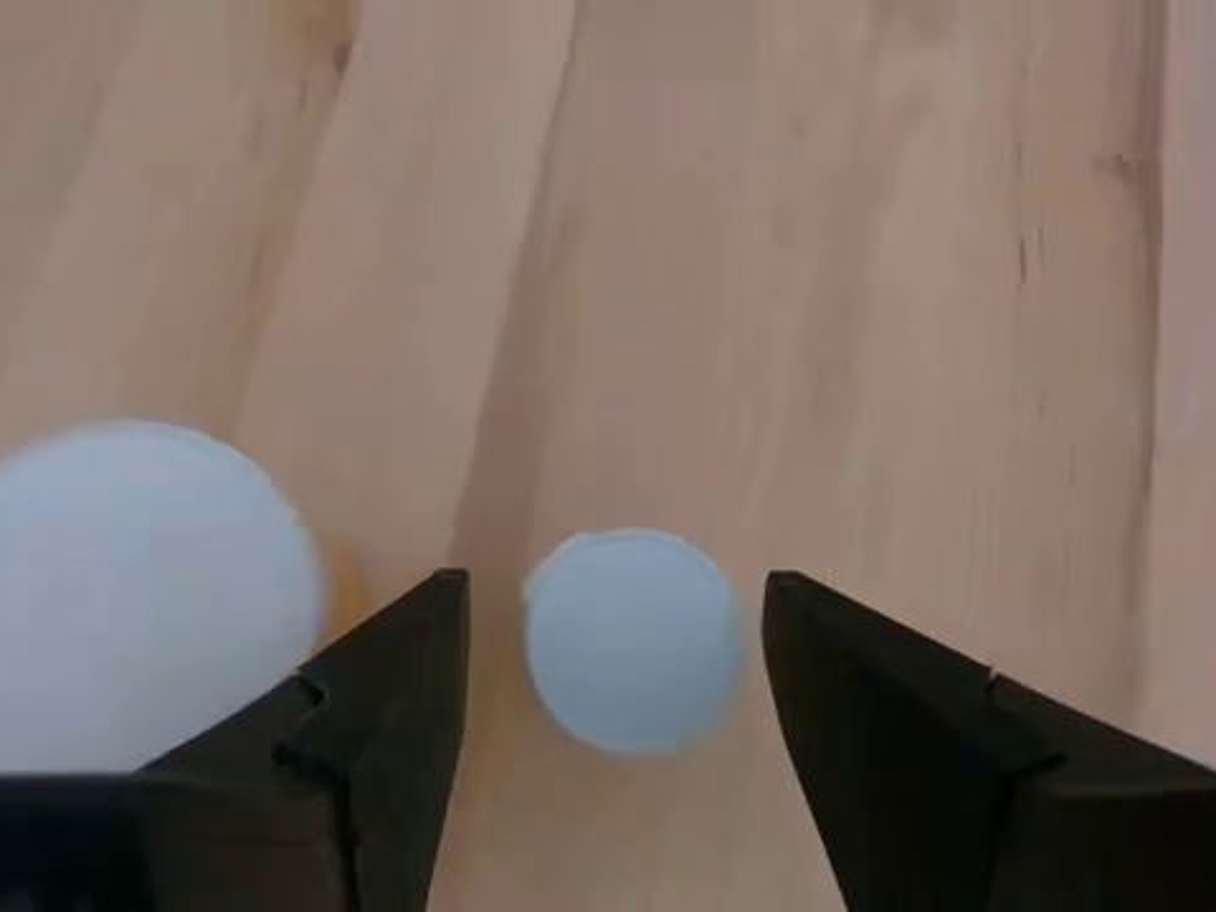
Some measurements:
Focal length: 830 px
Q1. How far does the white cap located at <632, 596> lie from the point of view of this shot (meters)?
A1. The white cap located at <632, 596> sits 0.096 meters from the camera.

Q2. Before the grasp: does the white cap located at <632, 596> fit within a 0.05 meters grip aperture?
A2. Yes.

